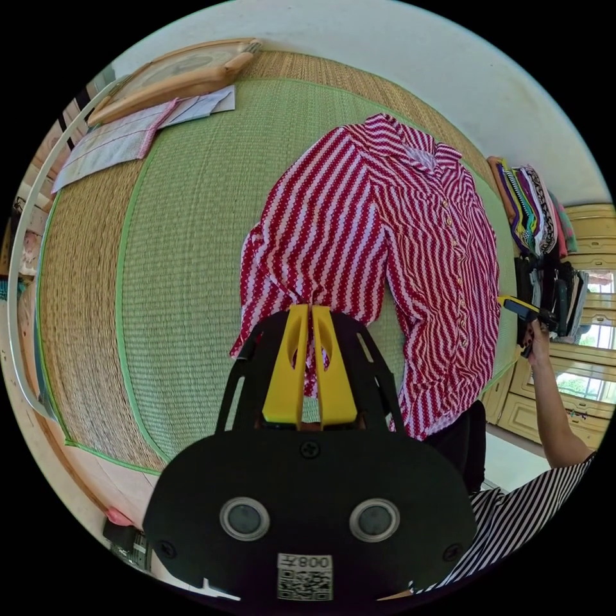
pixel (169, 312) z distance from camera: 6.3 in
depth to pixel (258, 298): 7.3 in
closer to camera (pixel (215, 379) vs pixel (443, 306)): Pixel (215, 379)
